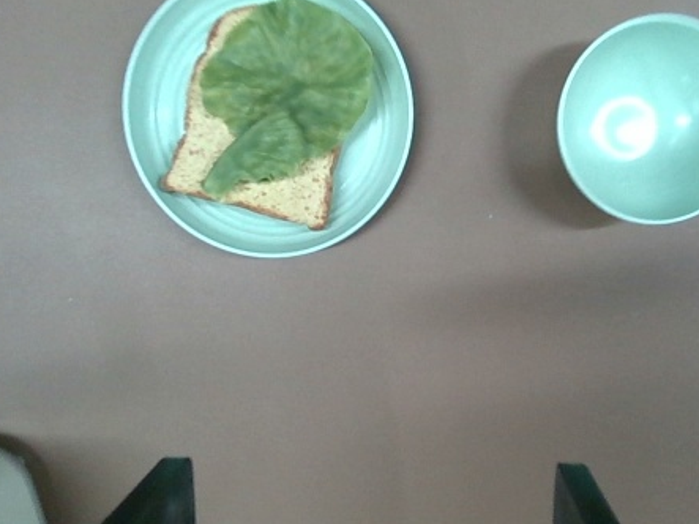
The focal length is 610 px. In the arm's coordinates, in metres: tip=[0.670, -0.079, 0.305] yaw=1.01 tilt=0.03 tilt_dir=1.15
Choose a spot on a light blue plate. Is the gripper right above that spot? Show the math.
Light blue plate: pixel (175, 33)
Spot straight below the gripper: (387, 315)
Offset right in the image ~ -0.143 m
Offset up in the image ~ 0.204 m
Image right, in the arm's axes = (cos(yaw), sin(yaw)) = (cos(1.01), sin(1.01)) = (0.532, 0.847)
Image up, in the arm's axes = (-sin(yaw), cos(yaw)) = (-0.847, 0.532)
Move = offset right * image right + offset up * image up = -0.143 * (0.532, 0.847) + 0.204 * (-0.847, 0.532) = (-0.249, -0.013) m
Goal = tip + move = (0.670, -0.079) + (-0.249, -0.013) = (0.421, -0.092) m
Distance to move = sqrt((-0.249)**2 + (-0.013)**2) = 0.249 m
Lined up (within 0.02 m)? 0.249 >= 0.02, so no
